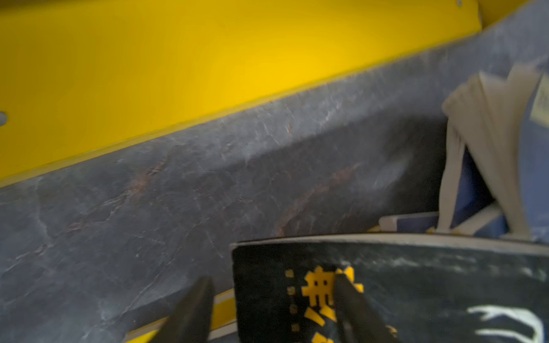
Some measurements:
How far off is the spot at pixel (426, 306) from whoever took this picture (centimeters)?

9.4 cm

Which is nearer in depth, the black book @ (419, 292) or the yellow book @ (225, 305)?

The black book

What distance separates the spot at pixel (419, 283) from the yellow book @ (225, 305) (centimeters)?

11.1 cm

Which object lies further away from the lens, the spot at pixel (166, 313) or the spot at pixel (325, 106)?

The spot at pixel (325, 106)

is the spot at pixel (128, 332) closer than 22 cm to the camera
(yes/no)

Yes

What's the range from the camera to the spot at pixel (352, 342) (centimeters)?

7.9 cm

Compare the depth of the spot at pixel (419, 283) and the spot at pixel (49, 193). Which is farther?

The spot at pixel (49, 193)

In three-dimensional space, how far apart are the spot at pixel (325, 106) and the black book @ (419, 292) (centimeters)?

14.9 cm

